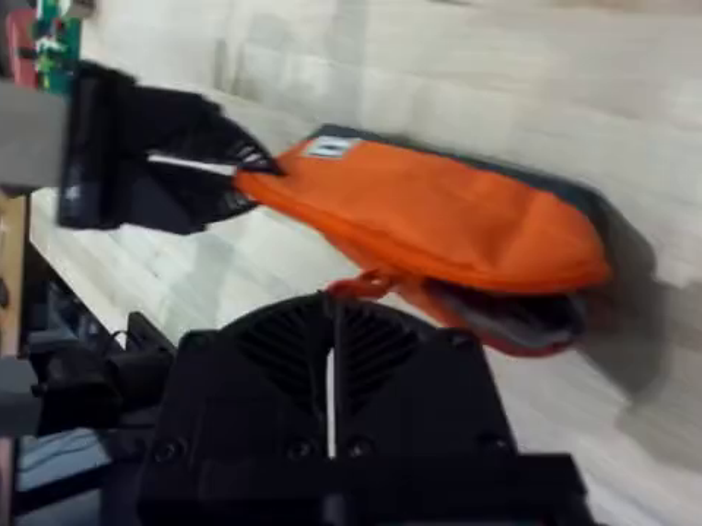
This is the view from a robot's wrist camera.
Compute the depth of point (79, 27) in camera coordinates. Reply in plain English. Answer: 71.3 cm or so.
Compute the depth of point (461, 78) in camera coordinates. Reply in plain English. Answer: 32.1 cm or so.
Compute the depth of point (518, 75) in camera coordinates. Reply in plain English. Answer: 29.7 cm or so.
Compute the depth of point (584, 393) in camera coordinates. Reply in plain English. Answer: 29.2 cm or so.
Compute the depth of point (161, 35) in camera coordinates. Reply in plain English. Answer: 56.0 cm or so.
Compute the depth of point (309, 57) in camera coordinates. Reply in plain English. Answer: 40.8 cm or so.
